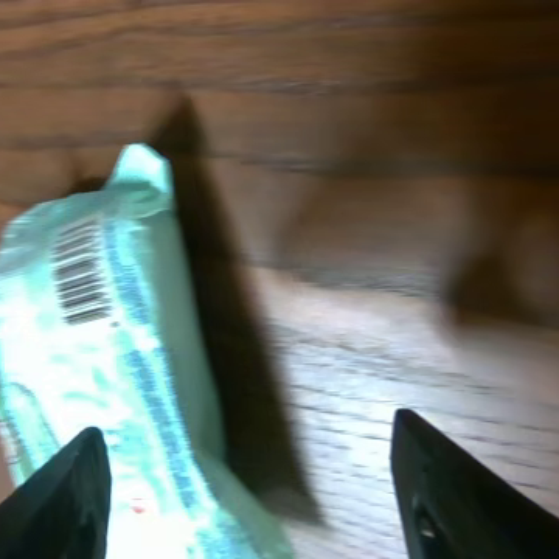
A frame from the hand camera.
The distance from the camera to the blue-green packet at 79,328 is 11 cm.
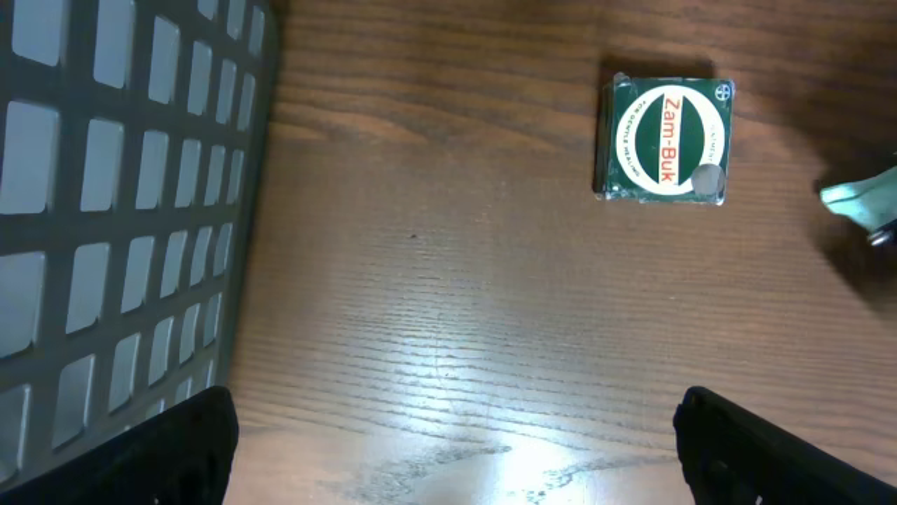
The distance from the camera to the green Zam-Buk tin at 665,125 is 23 cm.
